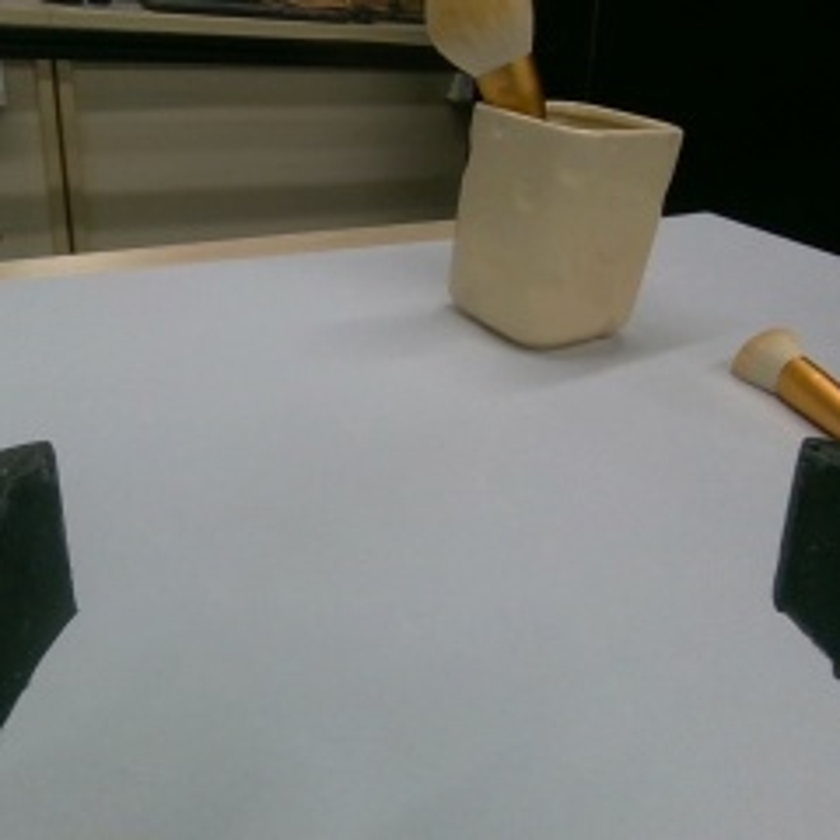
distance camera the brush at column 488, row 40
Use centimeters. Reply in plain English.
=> From the lens, the brush at column 488, row 40 is about 34.7 centimeters away.
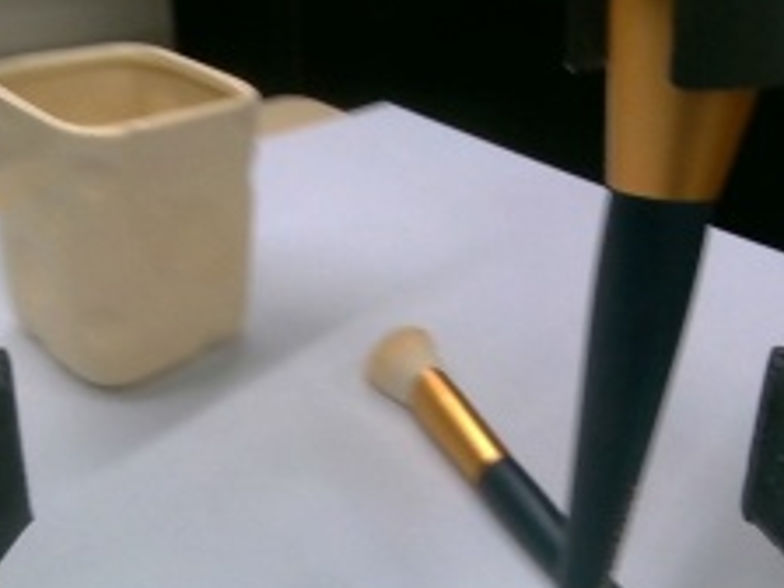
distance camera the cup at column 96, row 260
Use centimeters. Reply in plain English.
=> From the lens, the cup at column 96, row 260 is about 25.9 centimeters away.
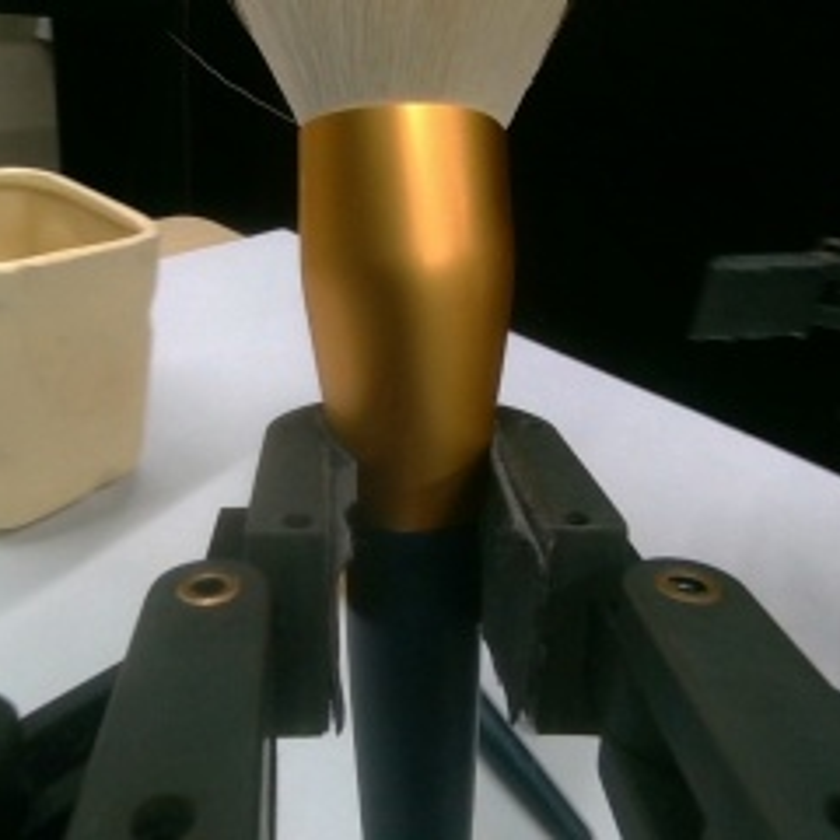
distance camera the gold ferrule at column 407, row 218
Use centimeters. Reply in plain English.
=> From the lens, the gold ferrule at column 407, row 218 is about 7.4 centimeters away.
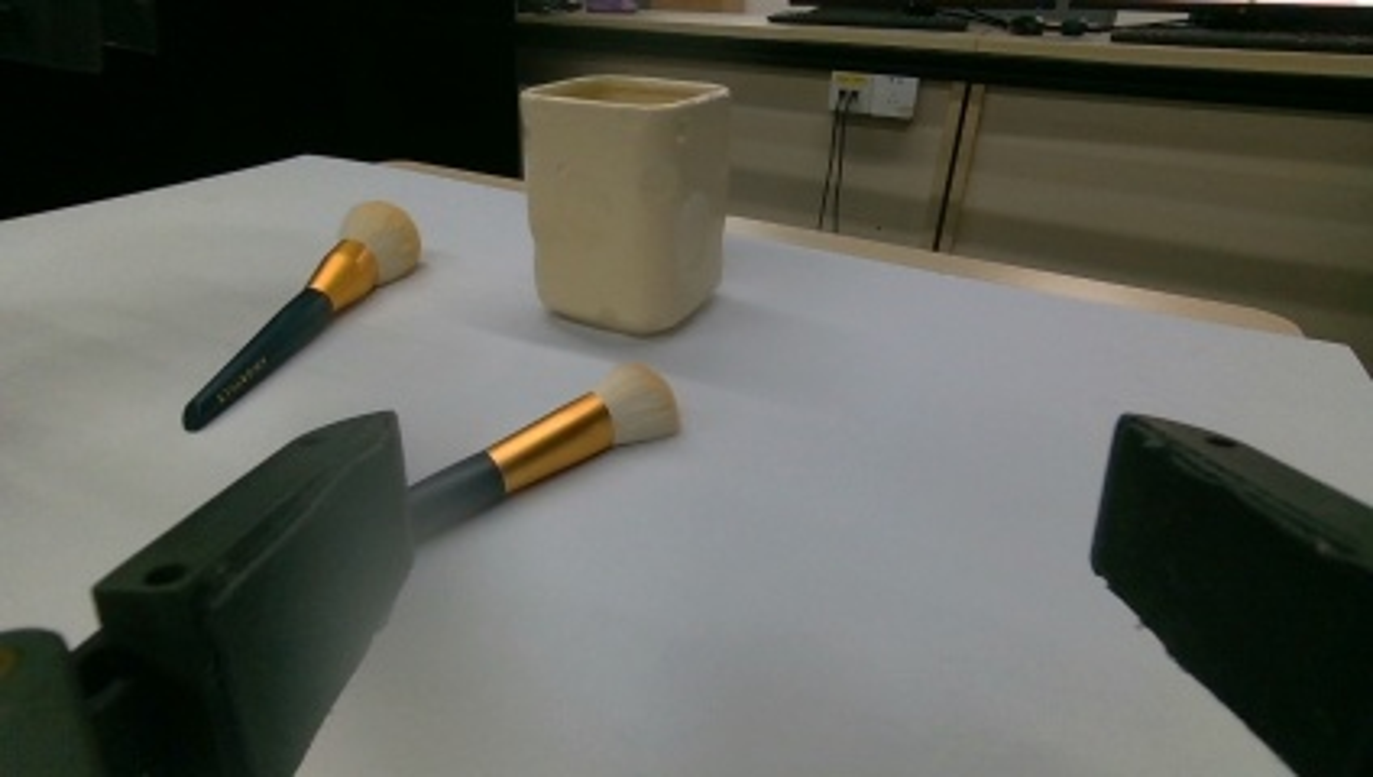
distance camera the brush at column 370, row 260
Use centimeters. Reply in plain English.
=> From the lens, the brush at column 370, row 260 is about 37.8 centimeters away.
